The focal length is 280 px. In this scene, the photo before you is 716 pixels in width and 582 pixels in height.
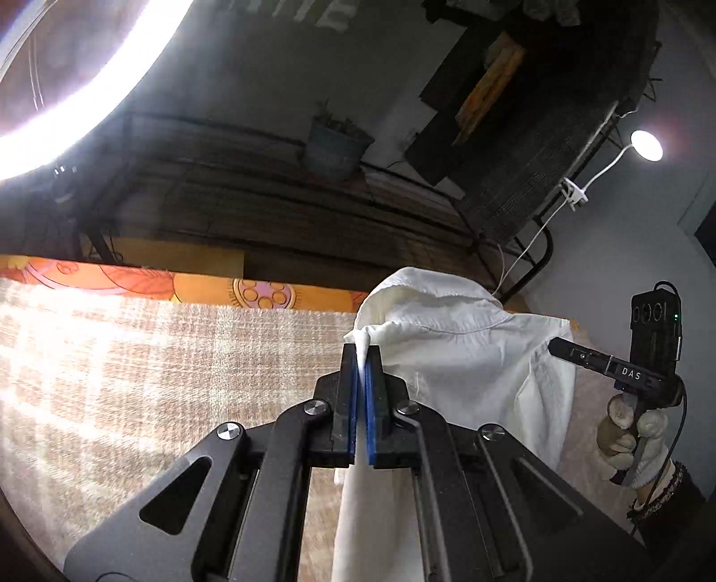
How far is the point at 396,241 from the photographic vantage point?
1006mm

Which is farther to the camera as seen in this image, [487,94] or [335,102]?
[335,102]

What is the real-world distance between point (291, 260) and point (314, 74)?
2.212 ft

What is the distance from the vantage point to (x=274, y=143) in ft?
1.970

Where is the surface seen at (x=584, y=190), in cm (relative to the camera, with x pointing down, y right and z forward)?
(-29.8, 70.1, 60.9)

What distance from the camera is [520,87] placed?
0.423 metres

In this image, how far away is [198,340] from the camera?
167 millimetres

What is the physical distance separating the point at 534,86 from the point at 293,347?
2.248 feet

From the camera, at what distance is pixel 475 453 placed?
0.211 ft

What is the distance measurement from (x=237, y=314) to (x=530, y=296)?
1.465 metres

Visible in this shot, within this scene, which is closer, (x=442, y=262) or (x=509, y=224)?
(x=509, y=224)

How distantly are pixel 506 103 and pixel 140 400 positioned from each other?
0.763 m

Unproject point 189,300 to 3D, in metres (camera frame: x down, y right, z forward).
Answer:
(0.010, -0.126, 0.182)

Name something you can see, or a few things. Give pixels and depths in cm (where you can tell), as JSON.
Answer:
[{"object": "plaid blanket", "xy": [134, 381], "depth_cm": 12.8}, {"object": "small clip lamp", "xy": [647, 143]}, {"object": "potted plant", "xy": [334, 148], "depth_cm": 53.8}, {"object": "small white collared shirt", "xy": [466, 358]}]

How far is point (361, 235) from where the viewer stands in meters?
0.931

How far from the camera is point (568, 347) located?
0.720 ft

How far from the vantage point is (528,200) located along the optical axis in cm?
48.2

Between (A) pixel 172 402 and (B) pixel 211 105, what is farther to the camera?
(B) pixel 211 105
